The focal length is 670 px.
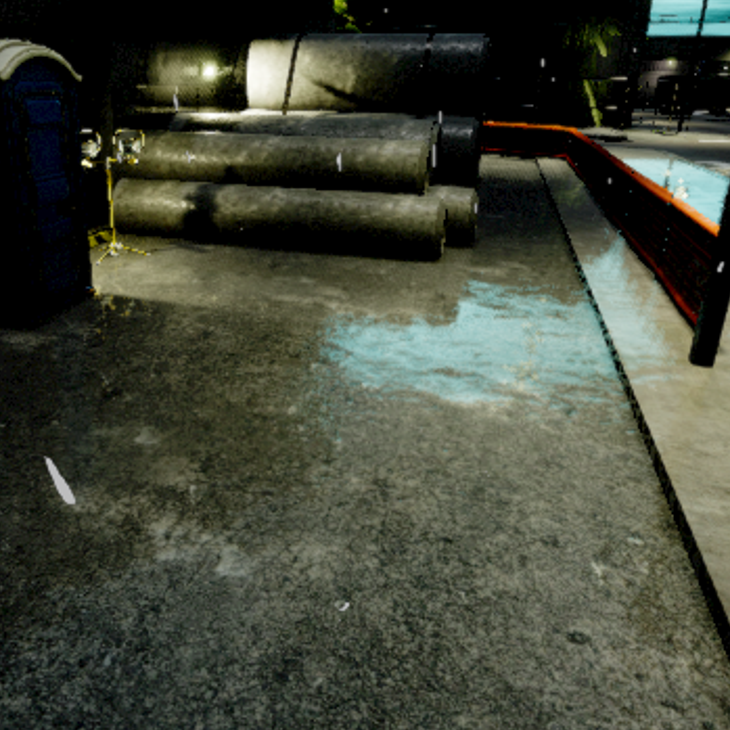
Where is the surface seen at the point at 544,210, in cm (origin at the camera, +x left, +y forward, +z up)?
(-398, 1548, 355)

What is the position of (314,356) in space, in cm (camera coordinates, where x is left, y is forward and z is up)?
(54, 686, 11)

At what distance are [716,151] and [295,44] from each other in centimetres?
2481

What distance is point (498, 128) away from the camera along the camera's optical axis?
1011 inches

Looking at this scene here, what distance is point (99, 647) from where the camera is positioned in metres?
3.29

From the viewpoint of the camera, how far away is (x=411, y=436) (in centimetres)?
548

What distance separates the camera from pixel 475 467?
16.8 feet

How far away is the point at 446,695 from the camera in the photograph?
128 inches

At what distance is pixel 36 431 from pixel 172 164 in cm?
745

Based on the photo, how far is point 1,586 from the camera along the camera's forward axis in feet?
11.8

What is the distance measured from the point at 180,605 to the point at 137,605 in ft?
0.77

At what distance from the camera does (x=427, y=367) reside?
6.79 m

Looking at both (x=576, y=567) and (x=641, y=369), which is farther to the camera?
(x=641, y=369)

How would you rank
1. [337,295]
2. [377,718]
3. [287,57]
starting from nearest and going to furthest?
[377,718], [337,295], [287,57]

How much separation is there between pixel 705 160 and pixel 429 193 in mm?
22059

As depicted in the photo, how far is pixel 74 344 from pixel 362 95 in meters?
11.0

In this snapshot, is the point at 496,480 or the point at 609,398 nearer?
the point at 496,480

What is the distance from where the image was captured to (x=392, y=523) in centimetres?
440

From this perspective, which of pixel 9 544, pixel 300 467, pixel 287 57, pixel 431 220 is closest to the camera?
pixel 9 544

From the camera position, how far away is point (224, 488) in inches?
181

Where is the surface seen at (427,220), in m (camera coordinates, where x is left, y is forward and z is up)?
(-0.92, 10.34, 2.25)

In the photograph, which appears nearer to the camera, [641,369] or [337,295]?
[641,369]

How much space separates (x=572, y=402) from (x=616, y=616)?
8.71 feet
